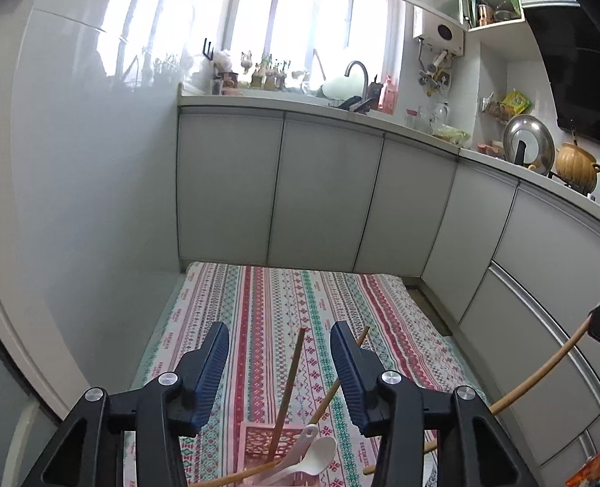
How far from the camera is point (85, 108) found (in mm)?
319

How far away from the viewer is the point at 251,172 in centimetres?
97.8

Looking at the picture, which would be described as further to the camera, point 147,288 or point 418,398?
point 147,288

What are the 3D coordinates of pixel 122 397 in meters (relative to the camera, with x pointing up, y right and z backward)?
(-0.051, -0.059, -0.061)

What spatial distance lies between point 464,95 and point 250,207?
1506 mm

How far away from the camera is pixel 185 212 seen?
1.01 m

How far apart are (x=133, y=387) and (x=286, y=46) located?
74.15 inches

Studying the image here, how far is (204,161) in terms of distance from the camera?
0.93m

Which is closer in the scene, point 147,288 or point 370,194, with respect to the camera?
point 147,288

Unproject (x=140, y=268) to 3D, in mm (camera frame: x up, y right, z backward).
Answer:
(-69, -486, -692)

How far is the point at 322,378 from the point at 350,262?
0.84m

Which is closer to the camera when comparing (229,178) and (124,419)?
(124,419)

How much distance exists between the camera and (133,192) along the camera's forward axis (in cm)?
60.4

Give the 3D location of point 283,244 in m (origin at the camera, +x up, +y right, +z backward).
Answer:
(-0.003, -0.071, -1.128)

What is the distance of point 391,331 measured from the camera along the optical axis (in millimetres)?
540

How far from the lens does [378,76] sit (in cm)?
141.0

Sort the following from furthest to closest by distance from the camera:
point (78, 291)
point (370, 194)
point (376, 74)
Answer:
point (376, 74) > point (370, 194) > point (78, 291)

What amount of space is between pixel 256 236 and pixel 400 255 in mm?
698

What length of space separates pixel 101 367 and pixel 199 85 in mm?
1194

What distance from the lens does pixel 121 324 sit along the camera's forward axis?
56.0 cm

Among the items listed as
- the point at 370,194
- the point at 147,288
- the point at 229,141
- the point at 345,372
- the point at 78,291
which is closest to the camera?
the point at 345,372

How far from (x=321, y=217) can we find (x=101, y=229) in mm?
827

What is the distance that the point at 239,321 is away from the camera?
0.50 m
